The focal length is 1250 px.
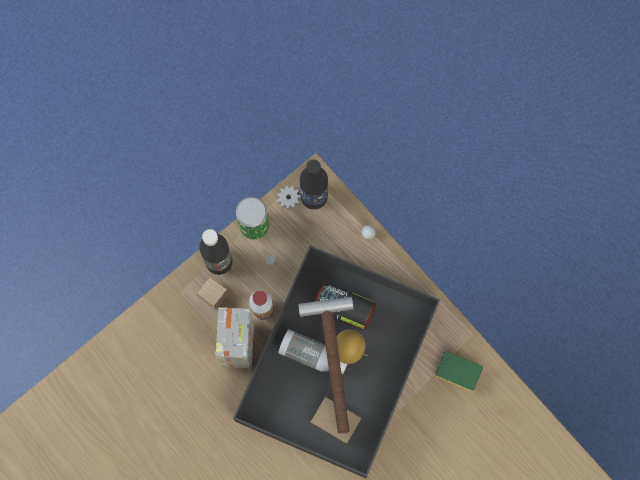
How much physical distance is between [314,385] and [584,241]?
1.34m

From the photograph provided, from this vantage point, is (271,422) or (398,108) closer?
(271,422)

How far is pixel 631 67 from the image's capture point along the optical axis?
3814 millimetres

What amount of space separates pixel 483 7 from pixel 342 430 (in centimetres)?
175.8

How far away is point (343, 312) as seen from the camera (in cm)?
263.2

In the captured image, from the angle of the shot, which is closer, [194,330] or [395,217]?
[194,330]

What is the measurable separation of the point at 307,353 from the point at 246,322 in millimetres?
169

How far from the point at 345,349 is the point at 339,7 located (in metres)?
1.59

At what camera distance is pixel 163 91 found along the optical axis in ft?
12.46

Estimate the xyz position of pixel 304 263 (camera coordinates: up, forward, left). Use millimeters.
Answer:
(-50, 2662, 33)

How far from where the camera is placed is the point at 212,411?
2.65 meters

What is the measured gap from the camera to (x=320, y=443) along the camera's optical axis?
2628 mm

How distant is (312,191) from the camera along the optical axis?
2.61 m

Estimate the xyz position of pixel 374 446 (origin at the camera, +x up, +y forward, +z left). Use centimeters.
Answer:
(-43.5, 262.7, -11.5)

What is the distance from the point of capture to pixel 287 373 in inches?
104.83

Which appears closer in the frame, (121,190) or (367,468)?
(367,468)

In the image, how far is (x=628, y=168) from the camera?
3740 millimetres
